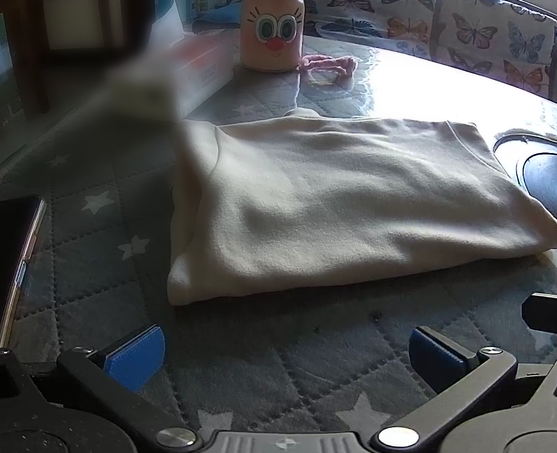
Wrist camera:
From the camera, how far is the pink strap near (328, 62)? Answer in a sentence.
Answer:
The pink strap near (328, 62) is at a depth of 45.0 cm.
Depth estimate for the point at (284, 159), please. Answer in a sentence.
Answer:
From the look of it, the point at (284, 159) is 27.0 cm from the camera.
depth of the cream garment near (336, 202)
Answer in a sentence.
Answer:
Relative to the camera, the cream garment near (336, 202) sits at a depth of 23.4 cm.
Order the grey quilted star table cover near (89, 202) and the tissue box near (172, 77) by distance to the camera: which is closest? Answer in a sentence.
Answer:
In the comparison between the grey quilted star table cover near (89, 202) and the tissue box near (172, 77), the closer to the camera is the grey quilted star table cover.
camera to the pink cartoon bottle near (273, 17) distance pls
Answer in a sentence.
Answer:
The pink cartoon bottle near (273, 17) appears at a camera distance of 40.3 cm.
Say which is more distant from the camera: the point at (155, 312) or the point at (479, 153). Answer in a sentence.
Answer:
Of the point at (155, 312) and the point at (479, 153), the more distant from the viewpoint is the point at (479, 153).
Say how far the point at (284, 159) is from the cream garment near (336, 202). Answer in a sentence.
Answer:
Going straight from the point at (284, 159) to the cream garment near (336, 202) covers 5.9 cm.
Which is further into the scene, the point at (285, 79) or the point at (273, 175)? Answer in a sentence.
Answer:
Of the point at (285, 79) and the point at (273, 175), the more remote from the camera is the point at (285, 79).
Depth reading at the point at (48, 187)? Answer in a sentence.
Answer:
The point at (48, 187) has a depth from the camera of 27.2 cm.
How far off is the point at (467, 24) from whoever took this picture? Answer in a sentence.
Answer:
From the lens, the point at (467, 24) is about 141.3 cm away.
